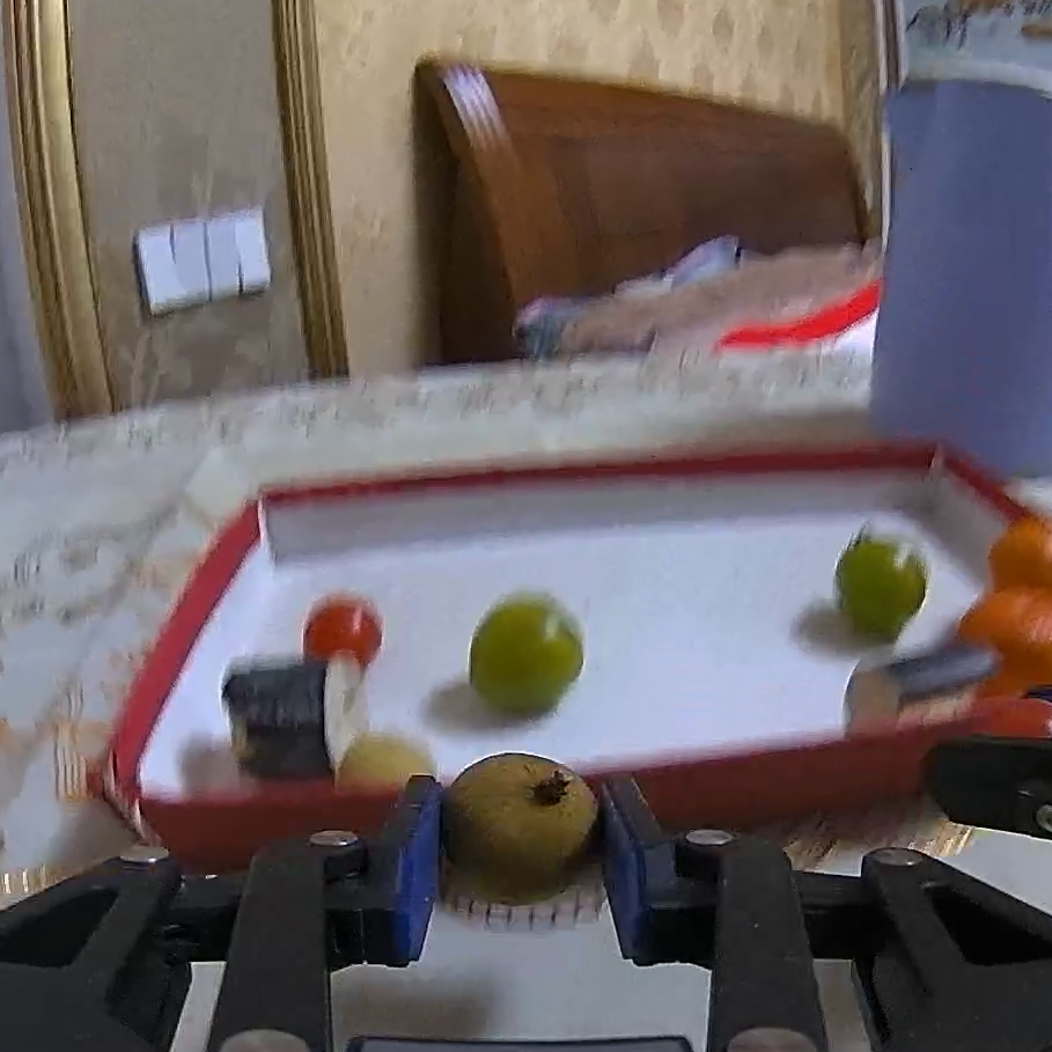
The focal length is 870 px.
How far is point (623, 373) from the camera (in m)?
0.64
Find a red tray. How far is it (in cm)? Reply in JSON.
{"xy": [760, 760], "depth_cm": 19.8}
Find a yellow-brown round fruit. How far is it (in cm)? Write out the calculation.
Position in the image: (523, 824)
Opposite edges: (521, 753), (521, 905)
Size in the image = 905 − 753 = 152 px
Real size ≈ 2.6 cm
Depth = focal length × real size ÷ size in the image = 870 × 2.6 ÷ 152 = 14.9 cm
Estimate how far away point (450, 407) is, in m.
0.57
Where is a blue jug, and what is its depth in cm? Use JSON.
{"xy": [992, 284], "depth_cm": 40.0}
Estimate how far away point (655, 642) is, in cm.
29.7
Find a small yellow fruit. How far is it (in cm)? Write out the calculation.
Position in the image: (384, 758)
Opposite edges: (344, 756), (435, 769)
Size in the image = √((435 − 344)² + (769 − 756)²) = 92 px
Real size ≈ 2.4 cm
Depth = focal length × real size ÷ size in the image = 870 × 2.4 ÷ 92 = 22.7 cm
